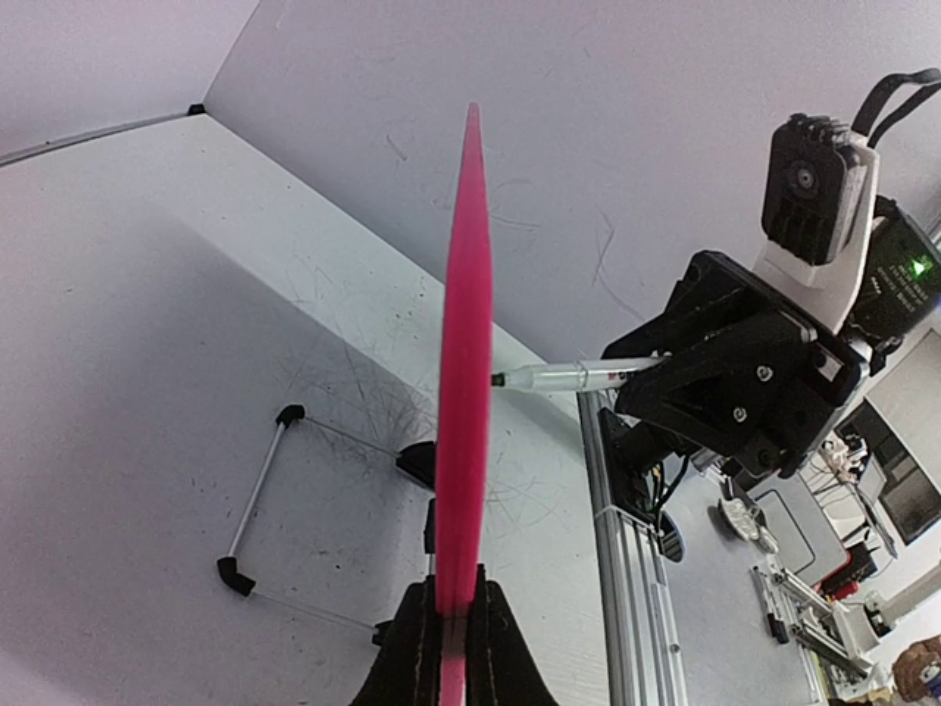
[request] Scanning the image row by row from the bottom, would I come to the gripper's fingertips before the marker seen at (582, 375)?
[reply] Yes
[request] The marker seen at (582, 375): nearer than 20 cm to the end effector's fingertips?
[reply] Yes
